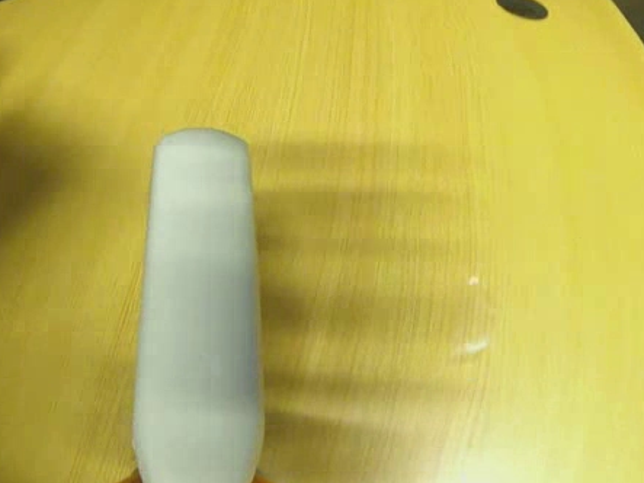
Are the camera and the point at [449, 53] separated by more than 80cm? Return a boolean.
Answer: false
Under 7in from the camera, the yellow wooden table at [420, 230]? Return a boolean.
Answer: false
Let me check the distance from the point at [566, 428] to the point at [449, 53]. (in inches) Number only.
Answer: 14
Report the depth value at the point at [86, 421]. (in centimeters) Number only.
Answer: 26
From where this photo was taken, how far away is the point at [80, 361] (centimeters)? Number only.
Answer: 28
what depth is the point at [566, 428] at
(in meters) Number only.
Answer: 0.25
